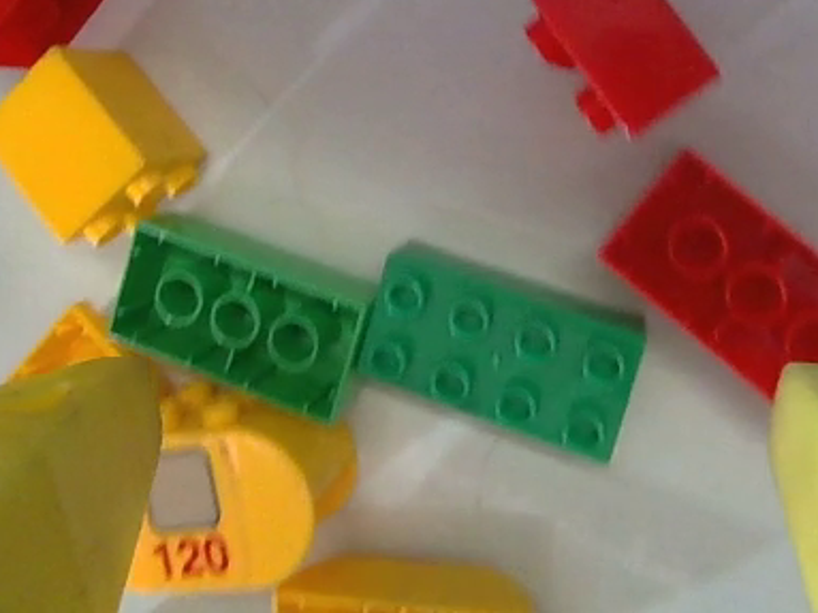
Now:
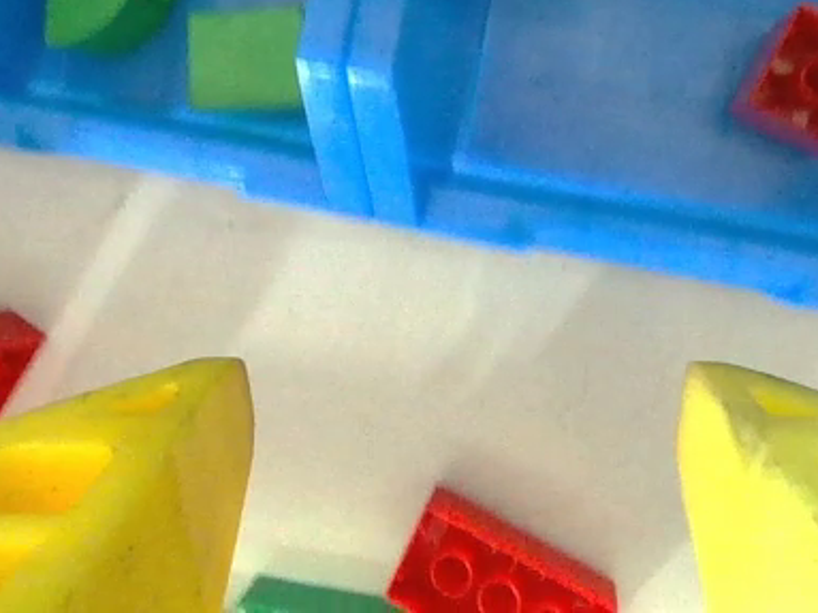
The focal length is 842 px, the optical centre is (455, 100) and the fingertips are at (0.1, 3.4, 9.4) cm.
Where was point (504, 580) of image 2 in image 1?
[768, 271]
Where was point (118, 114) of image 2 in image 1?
out of view
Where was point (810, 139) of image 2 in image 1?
out of view
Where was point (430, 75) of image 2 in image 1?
out of view
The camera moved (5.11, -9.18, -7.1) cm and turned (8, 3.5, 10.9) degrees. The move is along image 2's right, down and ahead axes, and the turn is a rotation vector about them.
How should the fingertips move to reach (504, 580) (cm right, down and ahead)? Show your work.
In image 1: (768, 271)
Lens distortion: small
With the camera's turn undone = (768, 271) rotated by (-8, -3.5, -10.9) degrees = (758, 332)
Parallax in x = 758 - 504 = 254 px
Pixels from centre = 758 - 455 = 303 px
Depth = (focal length * move right - pixels from centre * move ahead) / parallax = (842 * 5.11 - 303 * (-7.1)) / 254 = (4302.62 - (-2151.3)) / 254 = 6453.92 / 254 = 25.4 cm
Right of the camera = (x - centre x) * depth / focal length = (504 - 455) * 25.4 / 842 = 1.5 cm
Down from the camera = (y - centre y) * depth / focal length = (580 - 100) * 25.4 / 842 = 14.5 cm
Offset = (right, down, depth) - fingertips = (1.5, 14.5, 25.4) - (0.1, 3.4, 9.4) = (1.4, 11.1, 16.0) cm
Between the fingers? no
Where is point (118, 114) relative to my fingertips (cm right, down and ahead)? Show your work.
In image 1: out of view, so can't triangulate
Depth ≈ 25.9 cm
Right of the camera = (x - centre x) * depth / focal length = (118 - 455) * 25.9 / 842 = -10.4 cm
Down from the camera = (y - centre y) * depth / focal length = (114 - 100) * 25.9 / 842 = 0.4 cm
Offset = (right, down, depth) - fingertips = (-10.4, 0.4, 25.9) - (0.1, 3.4, 9.4) = (-10.5, -3.0, 16.5) cm
Between the fingers? no
